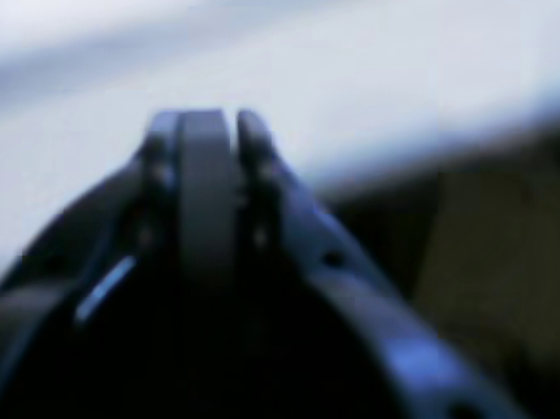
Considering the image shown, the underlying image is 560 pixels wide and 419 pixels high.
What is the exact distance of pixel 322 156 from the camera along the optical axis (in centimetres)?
18.8

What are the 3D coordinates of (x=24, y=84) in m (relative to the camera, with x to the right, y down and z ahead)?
(-0.082, -0.040, 0.218)

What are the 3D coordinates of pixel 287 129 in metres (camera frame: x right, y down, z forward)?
(0.001, -0.022, 0.194)

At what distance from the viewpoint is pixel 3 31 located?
230mm

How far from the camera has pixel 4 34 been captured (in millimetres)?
230

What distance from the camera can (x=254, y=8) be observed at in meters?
0.223

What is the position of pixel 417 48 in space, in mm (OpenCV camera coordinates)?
(38, -46, 205)

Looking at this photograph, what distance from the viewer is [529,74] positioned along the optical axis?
0.639 ft

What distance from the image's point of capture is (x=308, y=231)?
9.2 centimetres

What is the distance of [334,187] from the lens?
18.2 centimetres

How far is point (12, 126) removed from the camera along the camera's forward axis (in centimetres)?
21.1

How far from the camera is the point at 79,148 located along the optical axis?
0.203 meters
